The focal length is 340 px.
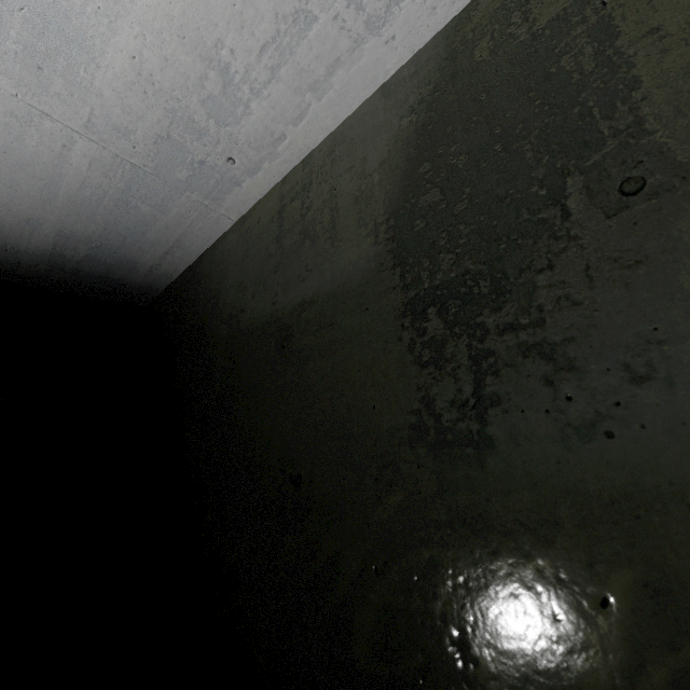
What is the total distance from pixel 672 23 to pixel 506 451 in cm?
91

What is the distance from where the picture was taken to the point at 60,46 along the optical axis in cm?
121

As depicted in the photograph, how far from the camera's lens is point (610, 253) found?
25.5 inches

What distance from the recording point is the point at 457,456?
74 cm

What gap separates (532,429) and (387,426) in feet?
1.11

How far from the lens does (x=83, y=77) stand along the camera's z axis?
1.29 m

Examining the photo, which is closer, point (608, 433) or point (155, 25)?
point (608, 433)

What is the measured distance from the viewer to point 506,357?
73 cm

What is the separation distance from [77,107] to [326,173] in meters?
1.03

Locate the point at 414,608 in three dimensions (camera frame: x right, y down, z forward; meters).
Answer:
(0.14, 0.55, 0.72)

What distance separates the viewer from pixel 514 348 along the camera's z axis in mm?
720

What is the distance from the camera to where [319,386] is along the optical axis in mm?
1104

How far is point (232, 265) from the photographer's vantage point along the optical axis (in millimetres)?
1837

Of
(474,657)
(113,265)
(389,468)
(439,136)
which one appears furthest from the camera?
(113,265)

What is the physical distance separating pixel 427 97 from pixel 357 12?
0.37m

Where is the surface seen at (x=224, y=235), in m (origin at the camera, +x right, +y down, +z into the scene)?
(-0.71, -0.64, 2.03)

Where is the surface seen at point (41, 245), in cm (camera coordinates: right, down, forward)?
(-188, -62, 214)

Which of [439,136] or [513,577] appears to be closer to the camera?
[513,577]

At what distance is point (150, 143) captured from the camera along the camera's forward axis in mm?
1546

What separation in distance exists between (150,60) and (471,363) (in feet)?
5.04

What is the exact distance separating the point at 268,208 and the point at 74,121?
840 millimetres

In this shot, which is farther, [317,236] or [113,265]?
[113,265]

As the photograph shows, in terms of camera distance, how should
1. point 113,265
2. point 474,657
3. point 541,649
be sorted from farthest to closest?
1. point 113,265
2. point 474,657
3. point 541,649
